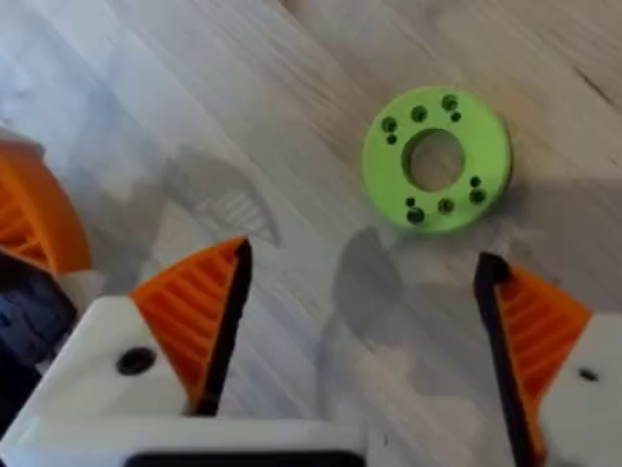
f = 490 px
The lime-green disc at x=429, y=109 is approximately 0.087 meters in width.
